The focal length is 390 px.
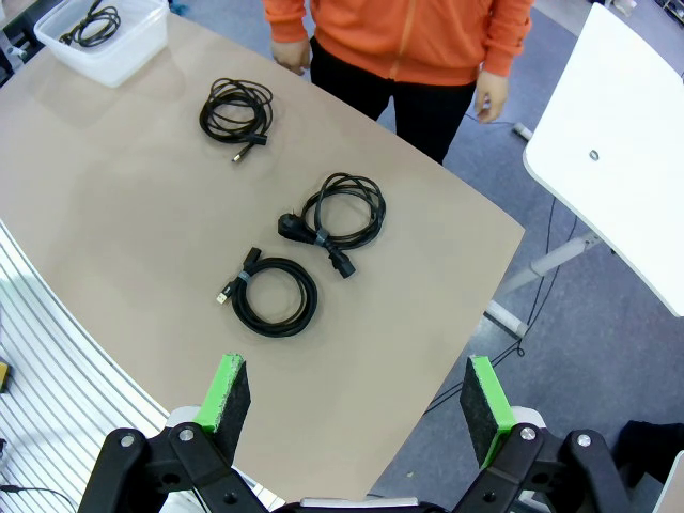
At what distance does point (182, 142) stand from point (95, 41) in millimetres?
405

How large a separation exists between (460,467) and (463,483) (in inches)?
2.96

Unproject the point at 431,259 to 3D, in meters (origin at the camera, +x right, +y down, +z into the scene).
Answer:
(0.140, -0.008, 0.614)

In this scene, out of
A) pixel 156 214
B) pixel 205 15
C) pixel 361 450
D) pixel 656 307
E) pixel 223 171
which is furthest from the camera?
pixel 205 15

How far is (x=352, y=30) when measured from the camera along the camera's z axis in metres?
0.652

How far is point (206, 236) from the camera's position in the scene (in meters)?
0.580

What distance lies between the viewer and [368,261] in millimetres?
600

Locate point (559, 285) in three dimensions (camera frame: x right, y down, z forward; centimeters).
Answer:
(101.5, 10.3, 163.2)

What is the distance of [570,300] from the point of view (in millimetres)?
1615

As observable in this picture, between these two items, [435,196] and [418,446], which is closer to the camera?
[435,196]

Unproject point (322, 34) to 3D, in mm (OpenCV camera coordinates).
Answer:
(-46, -486, 723)

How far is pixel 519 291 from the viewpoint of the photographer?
1.599 meters

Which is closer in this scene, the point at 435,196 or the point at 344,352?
the point at 344,352

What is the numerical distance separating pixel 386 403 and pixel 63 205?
2.115ft

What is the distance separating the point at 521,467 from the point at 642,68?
1.556 metres

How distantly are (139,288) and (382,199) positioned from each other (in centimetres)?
40.9

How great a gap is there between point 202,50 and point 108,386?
2.316 ft

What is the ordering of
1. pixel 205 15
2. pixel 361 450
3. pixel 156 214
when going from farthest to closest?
pixel 205 15
pixel 156 214
pixel 361 450

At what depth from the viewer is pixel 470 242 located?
2.077 feet

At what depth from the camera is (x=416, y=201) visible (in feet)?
2.109

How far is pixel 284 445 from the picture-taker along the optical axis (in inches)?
19.76

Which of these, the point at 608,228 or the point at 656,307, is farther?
the point at 656,307

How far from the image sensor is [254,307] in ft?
1.827
